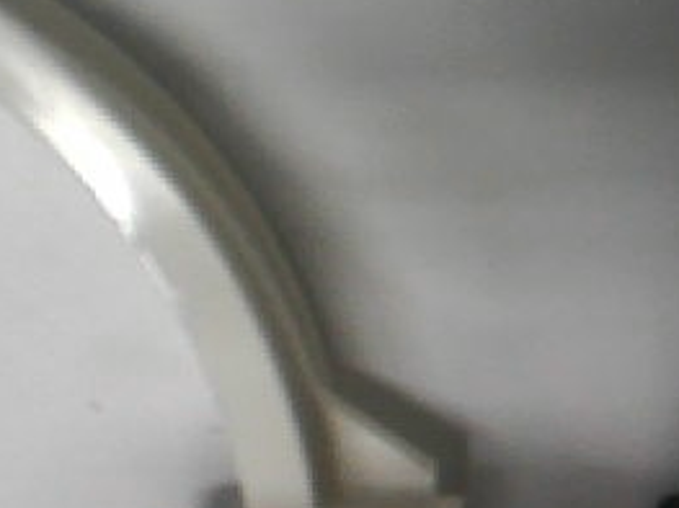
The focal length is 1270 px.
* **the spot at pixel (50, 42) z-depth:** 10 cm.
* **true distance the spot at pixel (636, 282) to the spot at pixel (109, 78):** 5 cm.
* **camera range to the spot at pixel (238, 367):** 11 cm.
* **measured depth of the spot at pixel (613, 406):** 12 cm.
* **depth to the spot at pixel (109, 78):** 11 cm.
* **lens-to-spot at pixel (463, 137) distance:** 12 cm.
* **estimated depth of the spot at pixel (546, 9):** 11 cm.
